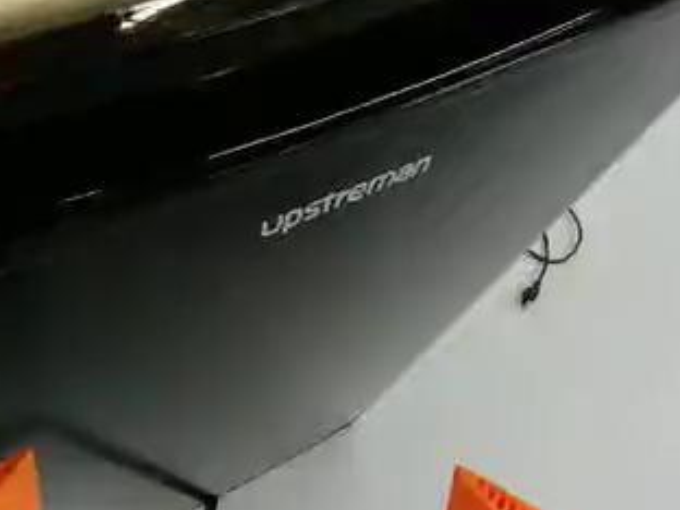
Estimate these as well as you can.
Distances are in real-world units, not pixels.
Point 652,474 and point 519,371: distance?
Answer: About 0.290 m
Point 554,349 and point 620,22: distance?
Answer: About 0.981 m
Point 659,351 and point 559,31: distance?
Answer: About 1.140 m
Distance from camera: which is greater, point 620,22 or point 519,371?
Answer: Point 519,371
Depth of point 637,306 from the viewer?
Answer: About 1.204 m
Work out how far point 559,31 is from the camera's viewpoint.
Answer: About 0.202 m
